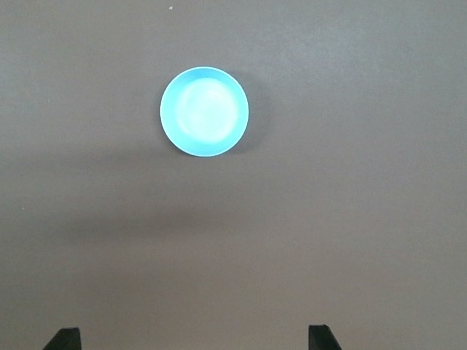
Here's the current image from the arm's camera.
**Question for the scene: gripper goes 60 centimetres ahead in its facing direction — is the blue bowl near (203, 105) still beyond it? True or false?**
False

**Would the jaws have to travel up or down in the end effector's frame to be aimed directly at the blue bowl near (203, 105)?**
Up

